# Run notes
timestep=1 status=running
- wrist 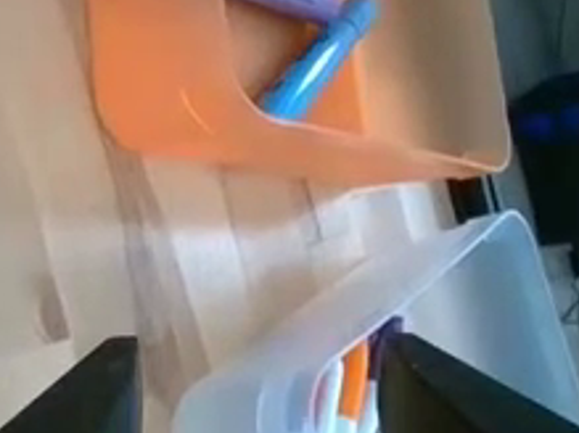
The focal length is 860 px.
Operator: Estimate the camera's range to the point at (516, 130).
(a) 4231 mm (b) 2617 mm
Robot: b
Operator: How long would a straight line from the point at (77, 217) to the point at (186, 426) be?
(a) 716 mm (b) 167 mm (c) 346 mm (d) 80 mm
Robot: d
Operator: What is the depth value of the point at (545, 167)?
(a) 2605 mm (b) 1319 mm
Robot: a
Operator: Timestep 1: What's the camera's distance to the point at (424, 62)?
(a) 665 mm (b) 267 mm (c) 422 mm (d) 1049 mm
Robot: c
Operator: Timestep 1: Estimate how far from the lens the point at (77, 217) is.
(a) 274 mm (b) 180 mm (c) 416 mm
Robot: a
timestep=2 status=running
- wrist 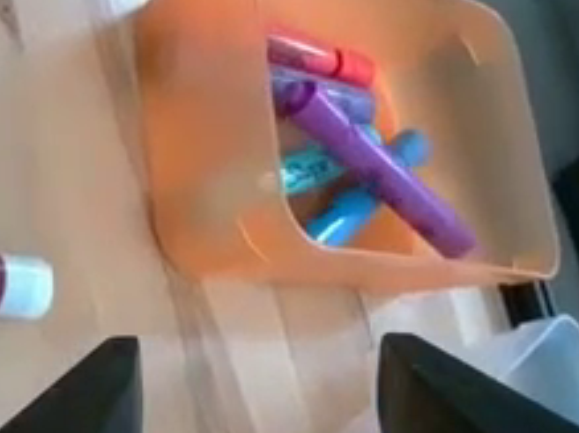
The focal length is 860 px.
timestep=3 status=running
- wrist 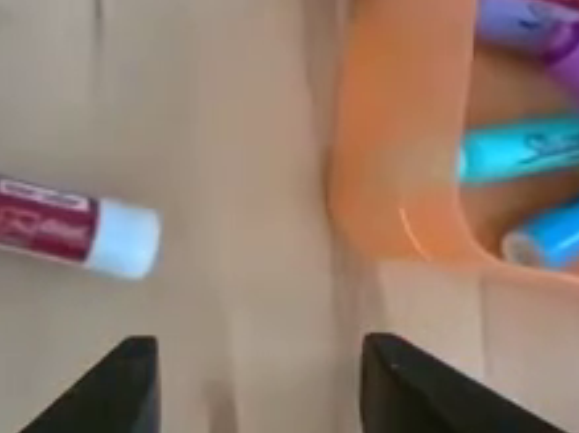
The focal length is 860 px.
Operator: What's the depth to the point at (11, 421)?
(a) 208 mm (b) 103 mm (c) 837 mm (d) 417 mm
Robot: a
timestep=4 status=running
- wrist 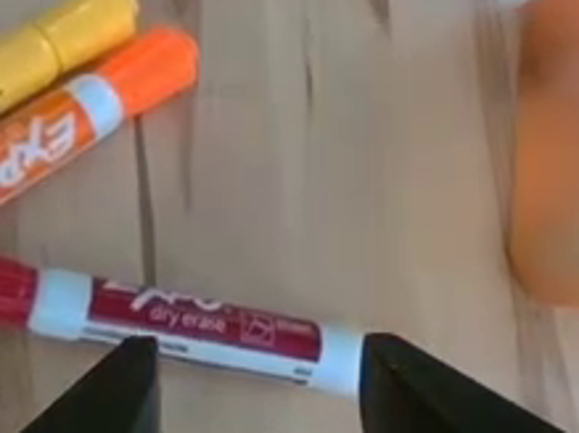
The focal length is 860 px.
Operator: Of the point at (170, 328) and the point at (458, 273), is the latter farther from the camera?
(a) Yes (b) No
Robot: a
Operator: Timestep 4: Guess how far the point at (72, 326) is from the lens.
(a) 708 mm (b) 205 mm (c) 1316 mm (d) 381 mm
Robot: b
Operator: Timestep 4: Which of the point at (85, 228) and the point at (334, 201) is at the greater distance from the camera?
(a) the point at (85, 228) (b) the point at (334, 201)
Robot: b
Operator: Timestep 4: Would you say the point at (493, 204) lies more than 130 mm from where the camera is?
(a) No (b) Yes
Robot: b
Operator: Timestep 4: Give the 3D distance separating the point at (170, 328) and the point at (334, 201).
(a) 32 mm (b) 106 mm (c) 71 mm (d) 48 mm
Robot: c
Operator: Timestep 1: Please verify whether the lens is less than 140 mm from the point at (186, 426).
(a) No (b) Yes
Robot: a
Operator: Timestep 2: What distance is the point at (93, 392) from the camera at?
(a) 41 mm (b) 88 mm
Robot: b
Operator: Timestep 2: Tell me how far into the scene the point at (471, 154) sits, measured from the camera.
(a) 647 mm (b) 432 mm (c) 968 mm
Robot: b
